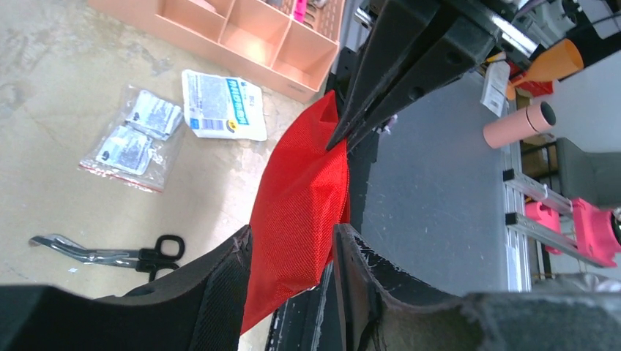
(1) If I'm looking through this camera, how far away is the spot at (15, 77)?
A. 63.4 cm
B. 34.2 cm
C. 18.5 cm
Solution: B. 34.2 cm
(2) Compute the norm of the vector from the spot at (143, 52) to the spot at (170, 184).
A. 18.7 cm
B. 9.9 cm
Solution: A. 18.7 cm
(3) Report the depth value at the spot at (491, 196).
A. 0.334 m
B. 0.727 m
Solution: B. 0.727 m
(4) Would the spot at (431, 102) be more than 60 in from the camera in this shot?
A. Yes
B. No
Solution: B. No
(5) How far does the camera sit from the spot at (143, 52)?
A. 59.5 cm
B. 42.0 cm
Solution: B. 42.0 cm
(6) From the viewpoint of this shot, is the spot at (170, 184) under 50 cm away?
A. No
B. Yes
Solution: B. Yes
